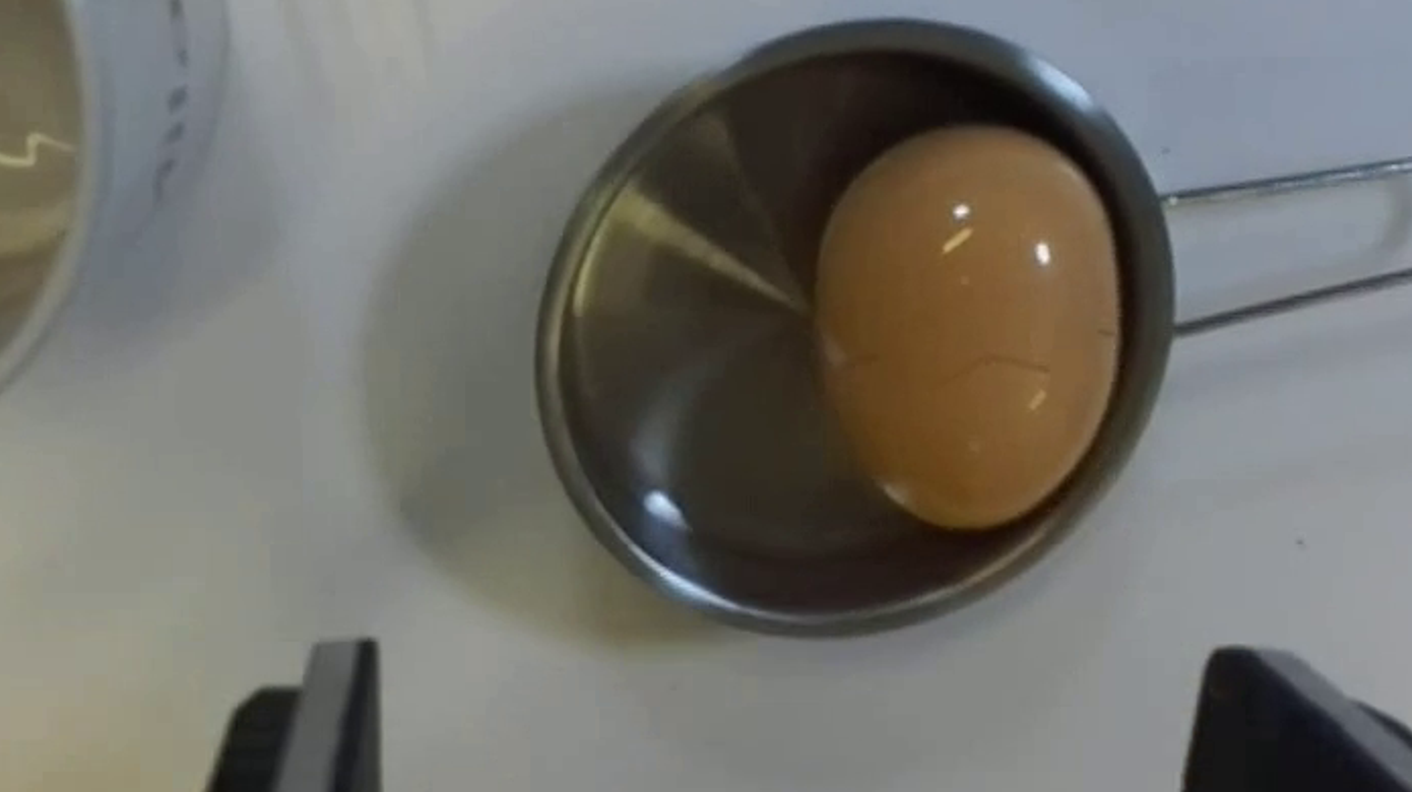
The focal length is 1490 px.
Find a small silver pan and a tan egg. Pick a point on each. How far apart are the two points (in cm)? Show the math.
Small silver pan: at (728, 500), depth ≈ 25.4 cm
Tan egg: at (972, 256), depth ≈ 21.5 cm
Difference in the image plane ≈ 4.5 cm
Depth difference = 25.4 − 21.5 = 3.9 cm
Straight-line distance = √(difference in the image plane² + depth difference²) = √(4.5² + 3.9²) = 6.0 cm
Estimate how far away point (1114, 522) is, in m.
0.270
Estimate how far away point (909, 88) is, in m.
0.227
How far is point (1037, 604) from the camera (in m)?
0.275
